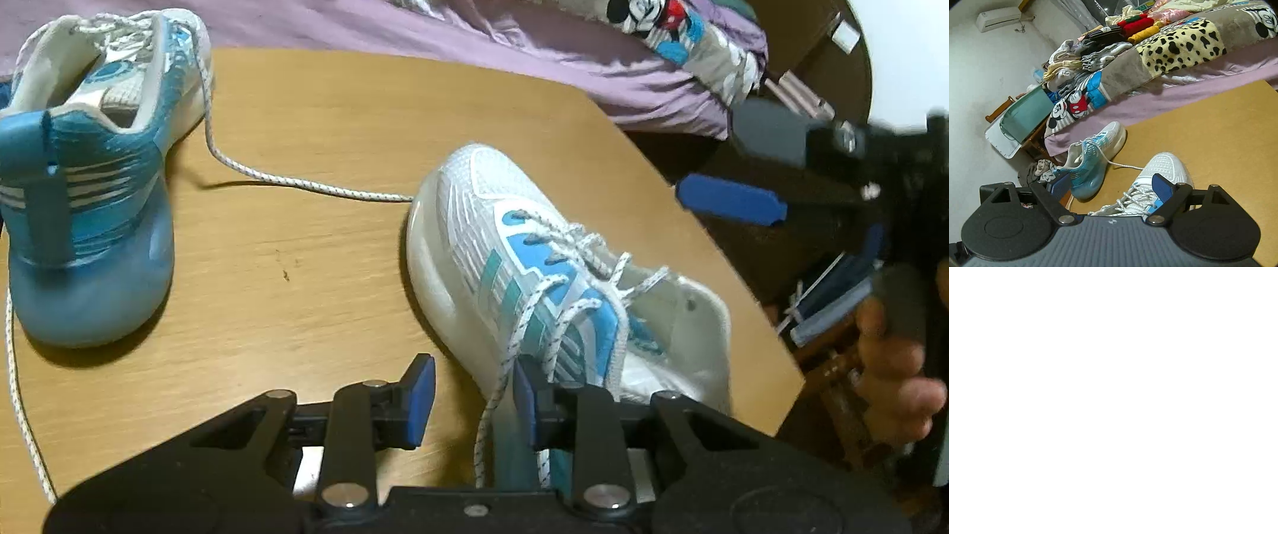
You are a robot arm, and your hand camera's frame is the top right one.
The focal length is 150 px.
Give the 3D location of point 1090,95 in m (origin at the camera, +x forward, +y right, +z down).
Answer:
(0.595, -0.081, -0.172)

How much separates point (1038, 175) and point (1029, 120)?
19.02 inches

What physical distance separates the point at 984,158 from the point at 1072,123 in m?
1.157

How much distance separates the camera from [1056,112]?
0.710 meters

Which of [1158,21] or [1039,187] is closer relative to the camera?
[1039,187]

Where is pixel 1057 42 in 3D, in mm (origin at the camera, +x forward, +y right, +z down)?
(2218, -964, -1722)

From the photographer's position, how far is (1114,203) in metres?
0.325

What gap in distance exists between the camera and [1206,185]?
22.2 cm

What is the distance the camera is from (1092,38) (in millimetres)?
597

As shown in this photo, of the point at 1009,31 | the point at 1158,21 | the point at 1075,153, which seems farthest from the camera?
the point at 1009,31

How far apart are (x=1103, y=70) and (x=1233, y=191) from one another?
57.2 cm

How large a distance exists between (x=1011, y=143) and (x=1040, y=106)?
0.478m

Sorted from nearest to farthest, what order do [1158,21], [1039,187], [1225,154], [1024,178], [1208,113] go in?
[1039,187] → [1225,154] → [1208,113] → [1158,21] → [1024,178]

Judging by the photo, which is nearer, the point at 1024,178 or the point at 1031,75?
the point at 1024,178

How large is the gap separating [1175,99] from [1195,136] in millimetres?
205

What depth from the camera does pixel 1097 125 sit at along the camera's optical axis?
65.9 cm

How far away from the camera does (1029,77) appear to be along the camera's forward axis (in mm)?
1767

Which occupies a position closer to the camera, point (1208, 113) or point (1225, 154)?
point (1225, 154)

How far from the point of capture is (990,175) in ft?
3.616

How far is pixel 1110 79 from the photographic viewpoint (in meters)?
0.535

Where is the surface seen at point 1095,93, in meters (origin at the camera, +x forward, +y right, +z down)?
(0.582, -0.062, -0.178)

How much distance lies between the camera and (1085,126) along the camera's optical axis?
27.00 inches

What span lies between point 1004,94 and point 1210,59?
6.325 feet
